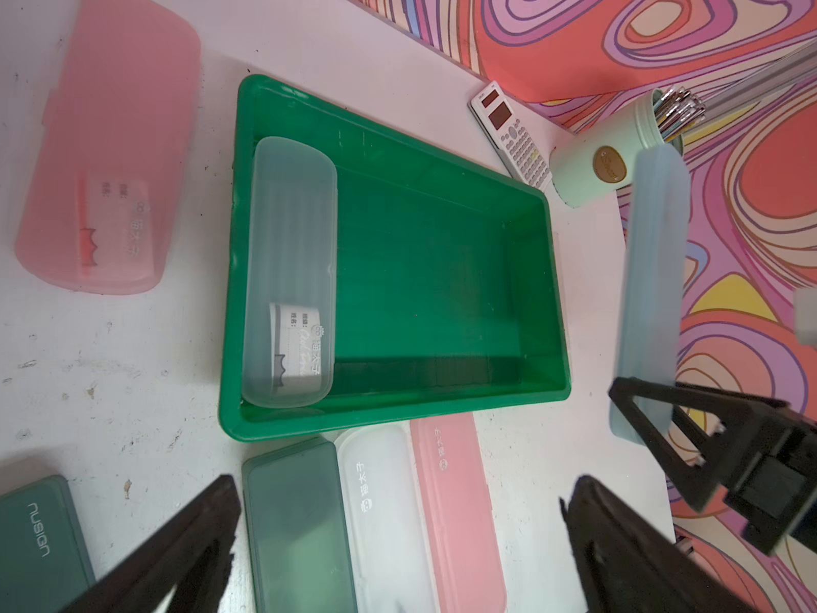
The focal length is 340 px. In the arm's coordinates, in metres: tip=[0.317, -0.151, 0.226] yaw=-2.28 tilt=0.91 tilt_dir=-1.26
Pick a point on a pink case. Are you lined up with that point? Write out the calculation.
Pink case: at (457, 503)
Where the gripper would land if it went straight down: (269, 443)
Offset right in the picture ~ 0.199 m
Offset up in the picture ~ -0.069 m
Picture right, in the arm's axes = (cos(yaw), sin(yaw)) = (cos(-2.28), sin(-2.28)) = (-0.651, -0.759)
Picture up, in the arm's axes = (-sin(yaw), cos(yaw)) = (0.759, -0.651)
Move = offset right * picture right + offset up * picture up = 0.199 * (-0.651, -0.759) + (-0.069) * (0.759, -0.651) = (-0.182, -0.106) m
Target = tip + move = (0.317, -0.151) + (-0.182, -0.106) = (0.135, -0.257) m
Length of the move = sqrt((-0.182)**2 + (-0.106)**2) = 0.211 m
Lined up (within 0.02 m)? 0.211 >= 0.02, so no
